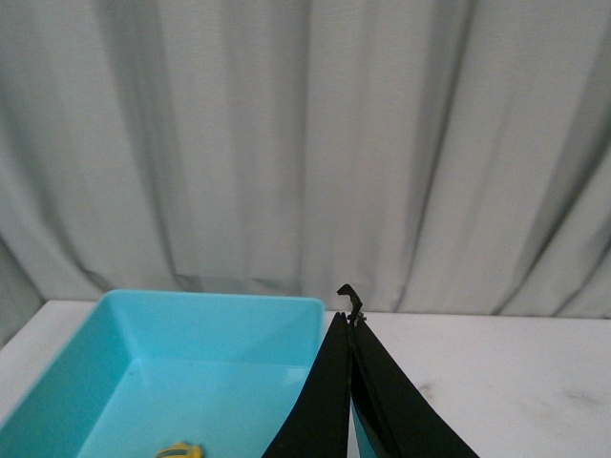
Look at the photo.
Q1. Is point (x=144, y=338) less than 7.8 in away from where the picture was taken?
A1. No.

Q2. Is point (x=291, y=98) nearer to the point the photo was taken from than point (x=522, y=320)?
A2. Yes.

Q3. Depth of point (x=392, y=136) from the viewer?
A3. 14.7 in.

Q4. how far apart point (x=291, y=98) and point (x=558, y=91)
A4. 9.4 in.

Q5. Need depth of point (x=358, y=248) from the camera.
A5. 18.1 in.

